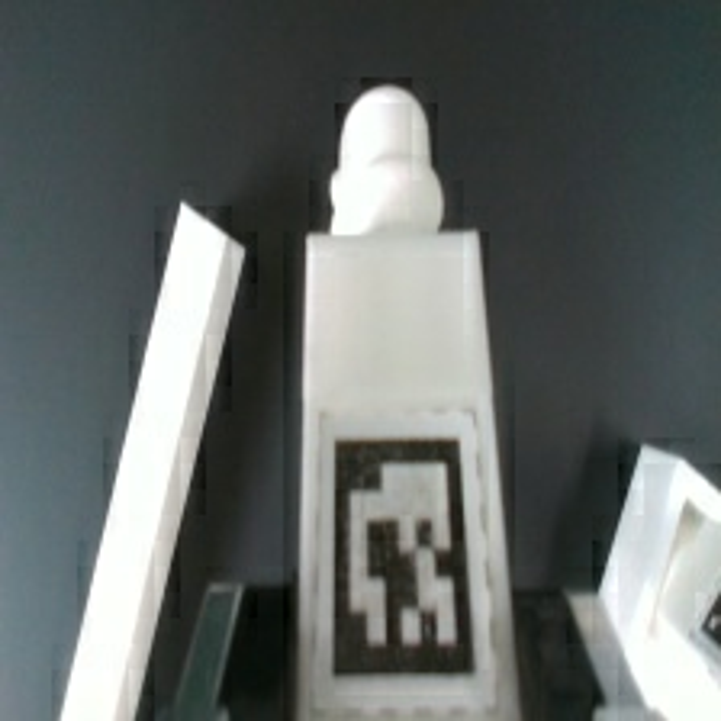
**Question:** closest to cam between the spot at pixel (178, 236) and the spot at pixel (455, 140)?
**Answer:** The spot at pixel (178, 236)

**Question:** Compute the depth of the spot at pixel (175, 648) in camera coordinates.
**Answer:** Roughly 23.7 centimeters

**Question:** What's the distance to the spot at pixel (693, 449) from the camera position?
**Answer:** Roughly 23.4 centimeters

**Question:** distance from camera to the spot at pixel (587, 265)?
**Answer:** Roughly 23.7 centimeters

**Question:** How far into the scene is the spot at pixel (149, 403), counting from the camera?
**Answer:** Roughly 20.8 centimeters

